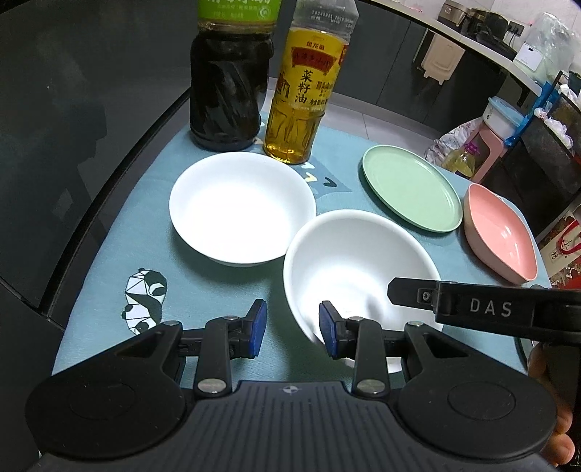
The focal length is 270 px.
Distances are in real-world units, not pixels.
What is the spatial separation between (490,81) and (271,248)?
1.808m

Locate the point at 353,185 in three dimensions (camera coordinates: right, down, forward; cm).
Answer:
(6.9, -6.4, 29.1)

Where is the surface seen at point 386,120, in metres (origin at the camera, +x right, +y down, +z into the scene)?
(0.614, -0.788, 1.537)

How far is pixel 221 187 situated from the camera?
0.216 metres

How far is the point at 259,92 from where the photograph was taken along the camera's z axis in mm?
240

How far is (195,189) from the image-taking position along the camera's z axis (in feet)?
0.654

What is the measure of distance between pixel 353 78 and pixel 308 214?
152.2 centimetres

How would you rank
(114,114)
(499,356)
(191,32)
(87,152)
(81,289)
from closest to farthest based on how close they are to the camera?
(81,289) → (499,356) → (87,152) → (114,114) → (191,32)

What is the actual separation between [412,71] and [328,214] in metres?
1.562

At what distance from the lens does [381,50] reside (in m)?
1.161

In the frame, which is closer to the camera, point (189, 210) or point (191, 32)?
point (189, 210)

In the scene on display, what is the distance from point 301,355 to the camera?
0.177 m

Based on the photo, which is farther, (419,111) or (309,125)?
(419,111)

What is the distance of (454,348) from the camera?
0.073 m

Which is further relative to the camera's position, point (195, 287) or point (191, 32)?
point (191, 32)

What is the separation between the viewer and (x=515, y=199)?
0.815 m

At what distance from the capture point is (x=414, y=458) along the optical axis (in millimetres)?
35

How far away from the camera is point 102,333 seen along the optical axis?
0.497 ft

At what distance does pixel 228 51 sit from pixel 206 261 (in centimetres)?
18.3

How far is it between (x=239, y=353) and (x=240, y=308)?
8.7cm

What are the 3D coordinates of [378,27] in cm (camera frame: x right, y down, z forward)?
(46.9, -115.0, 105.1)

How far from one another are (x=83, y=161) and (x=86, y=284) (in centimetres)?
19.9

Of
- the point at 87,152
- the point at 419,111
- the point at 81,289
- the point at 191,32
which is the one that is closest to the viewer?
the point at 81,289
